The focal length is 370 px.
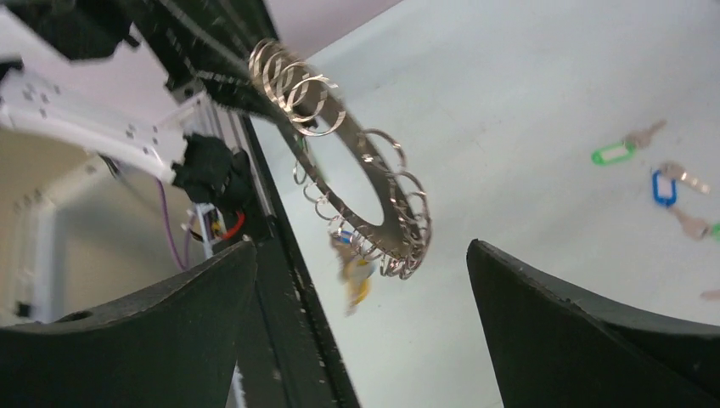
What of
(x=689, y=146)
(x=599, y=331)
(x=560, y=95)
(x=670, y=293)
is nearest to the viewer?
(x=599, y=331)

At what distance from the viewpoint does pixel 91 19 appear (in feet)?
0.845

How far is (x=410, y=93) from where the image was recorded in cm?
62.1

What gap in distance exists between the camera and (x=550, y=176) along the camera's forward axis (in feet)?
1.590

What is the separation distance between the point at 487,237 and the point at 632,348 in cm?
43.6

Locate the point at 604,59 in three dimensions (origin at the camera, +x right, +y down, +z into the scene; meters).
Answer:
(0.356, -0.214, 0.532)

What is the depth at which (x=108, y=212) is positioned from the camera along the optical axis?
2.427 ft

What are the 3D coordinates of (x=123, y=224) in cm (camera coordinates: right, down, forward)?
(-46.8, 3.8, 70.8)

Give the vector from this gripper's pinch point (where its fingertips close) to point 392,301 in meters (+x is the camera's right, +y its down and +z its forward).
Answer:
(0.040, 0.109, 0.332)

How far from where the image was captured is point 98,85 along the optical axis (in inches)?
27.44

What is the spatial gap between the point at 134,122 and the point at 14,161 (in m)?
0.755

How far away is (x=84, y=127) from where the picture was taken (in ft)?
1.430

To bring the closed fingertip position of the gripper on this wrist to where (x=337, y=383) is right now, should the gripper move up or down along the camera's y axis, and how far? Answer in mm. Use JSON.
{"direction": "down", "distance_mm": 208}

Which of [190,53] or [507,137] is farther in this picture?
[507,137]

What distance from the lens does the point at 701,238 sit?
402 millimetres

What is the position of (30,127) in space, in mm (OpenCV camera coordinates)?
(-381, -90, 415)

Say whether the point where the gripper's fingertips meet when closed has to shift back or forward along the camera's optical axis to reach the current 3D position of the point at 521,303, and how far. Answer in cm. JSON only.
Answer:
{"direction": "back", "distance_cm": 5.2}

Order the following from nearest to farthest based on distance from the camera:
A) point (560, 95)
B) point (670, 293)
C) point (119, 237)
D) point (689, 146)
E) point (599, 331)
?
point (599, 331) → point (670, 293) → point (689, 146) → point (560, 95) → point (119, 237)

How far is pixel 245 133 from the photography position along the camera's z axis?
70.8cm

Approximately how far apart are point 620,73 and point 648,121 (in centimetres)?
8.8

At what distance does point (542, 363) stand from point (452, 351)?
37.8 centimetres

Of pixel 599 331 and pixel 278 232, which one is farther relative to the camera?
pixel 278 232

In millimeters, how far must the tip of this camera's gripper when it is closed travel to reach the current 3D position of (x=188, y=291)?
73

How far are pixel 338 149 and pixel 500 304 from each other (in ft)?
1.735

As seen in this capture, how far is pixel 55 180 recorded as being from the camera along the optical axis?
843 mm

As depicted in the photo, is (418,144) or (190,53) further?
(418,144)

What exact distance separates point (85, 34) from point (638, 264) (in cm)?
57.2
